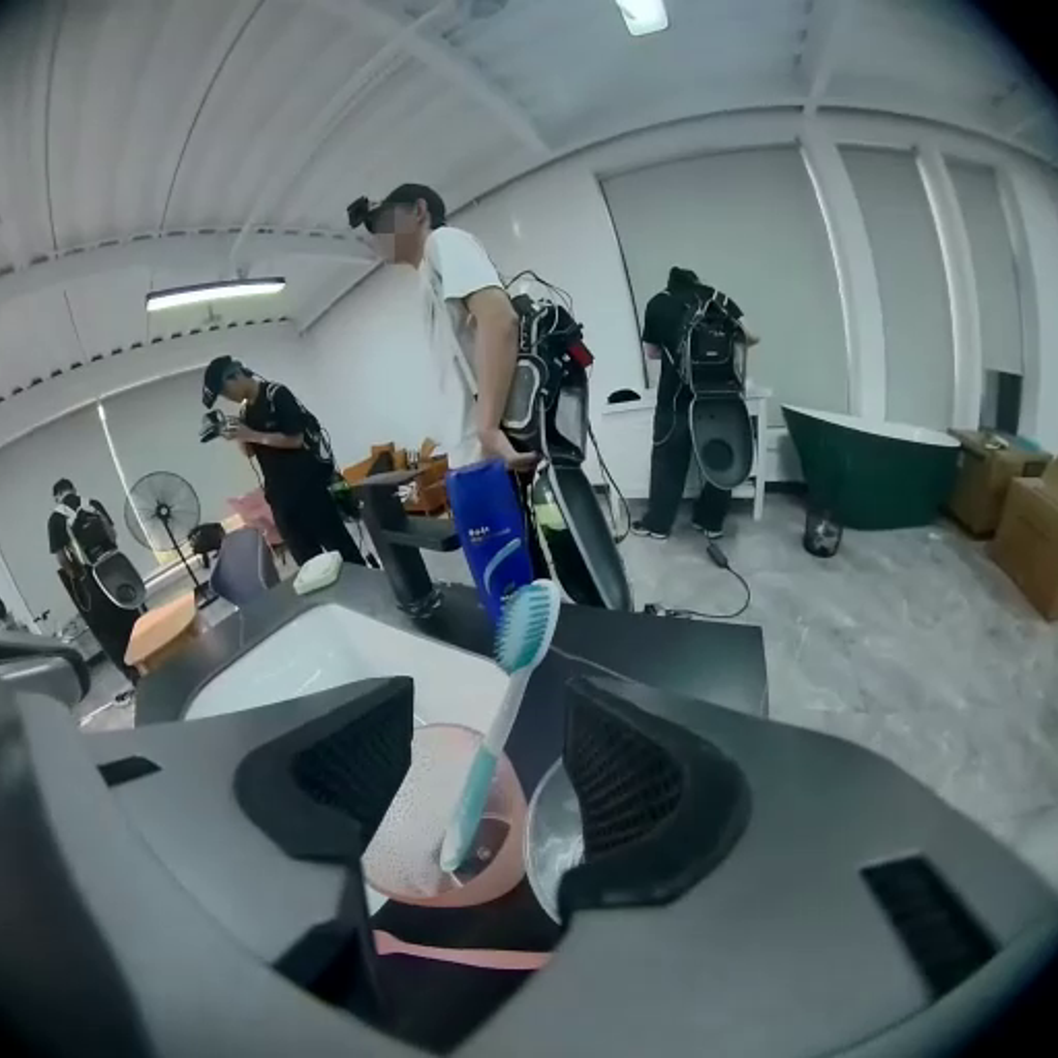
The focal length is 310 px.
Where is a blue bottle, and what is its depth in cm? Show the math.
Location: (494, 534)
Opposite edges: (461, 548), (525, 532)
Apparent size = √((525 - 461)² + (548 - 532)²) = 66 px
True size ≈ 5.6 cm
Depth = focal length · true size / apparent size = 310 · 5.6 / 66 = 26.3 cm
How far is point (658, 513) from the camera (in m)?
1.689
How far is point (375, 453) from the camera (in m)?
3.687
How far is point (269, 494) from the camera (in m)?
1.616
